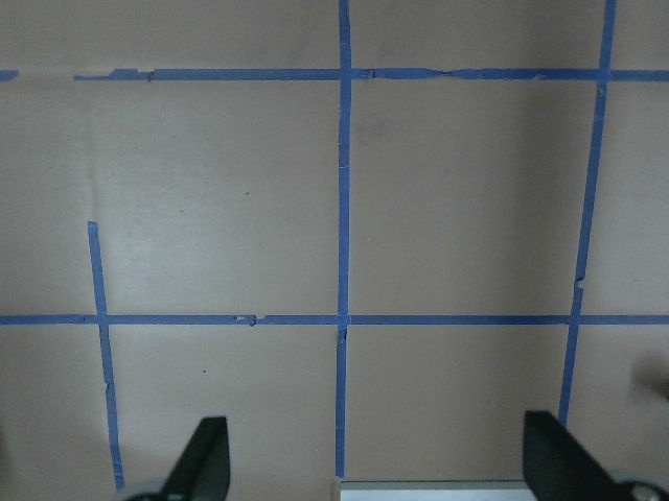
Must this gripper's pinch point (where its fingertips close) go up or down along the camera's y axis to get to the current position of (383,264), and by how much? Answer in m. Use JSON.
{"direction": "up", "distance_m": 0.044}

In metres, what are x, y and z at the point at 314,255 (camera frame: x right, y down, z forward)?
(-0.022, 0.005, 0.484)

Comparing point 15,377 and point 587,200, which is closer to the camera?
point 587,200

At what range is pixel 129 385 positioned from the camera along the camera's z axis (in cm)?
51.5

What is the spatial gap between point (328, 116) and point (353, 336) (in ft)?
0.727

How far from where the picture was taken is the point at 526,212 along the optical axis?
0.475 m

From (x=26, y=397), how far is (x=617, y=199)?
0.641m

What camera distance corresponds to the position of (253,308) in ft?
1.627

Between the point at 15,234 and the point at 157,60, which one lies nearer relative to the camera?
the point at 157,60

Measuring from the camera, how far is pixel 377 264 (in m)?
0.486

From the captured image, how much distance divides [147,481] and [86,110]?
400mm

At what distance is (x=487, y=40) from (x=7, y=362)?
0.577 metres

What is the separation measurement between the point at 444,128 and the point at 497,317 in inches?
7.82

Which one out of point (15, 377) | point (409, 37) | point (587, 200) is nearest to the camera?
point (409, 37)

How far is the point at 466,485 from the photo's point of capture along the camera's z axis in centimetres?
53.8

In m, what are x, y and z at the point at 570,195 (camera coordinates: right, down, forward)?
(0.226, -0.053, 0.471)

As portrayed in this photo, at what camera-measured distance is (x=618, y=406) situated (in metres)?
0.522

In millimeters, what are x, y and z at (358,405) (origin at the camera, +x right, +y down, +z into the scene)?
(23, 166, 521)

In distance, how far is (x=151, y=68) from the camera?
44.4 cm

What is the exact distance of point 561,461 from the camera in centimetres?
11.9

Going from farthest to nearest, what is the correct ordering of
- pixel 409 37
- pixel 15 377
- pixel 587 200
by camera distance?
pixel 15 377
pixel 587 200
pixel 409 37

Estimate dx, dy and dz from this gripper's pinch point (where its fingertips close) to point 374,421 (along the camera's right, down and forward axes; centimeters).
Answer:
(2.9, 12.7, 36.5)

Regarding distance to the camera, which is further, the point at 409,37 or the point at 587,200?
the point at 587,200

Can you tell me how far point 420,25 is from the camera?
1.432 feet

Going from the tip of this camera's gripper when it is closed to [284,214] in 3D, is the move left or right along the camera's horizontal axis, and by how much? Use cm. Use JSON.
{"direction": "left", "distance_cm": 6.2}

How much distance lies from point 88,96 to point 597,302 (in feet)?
1.755

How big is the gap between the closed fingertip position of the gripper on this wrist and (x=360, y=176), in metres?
0.332
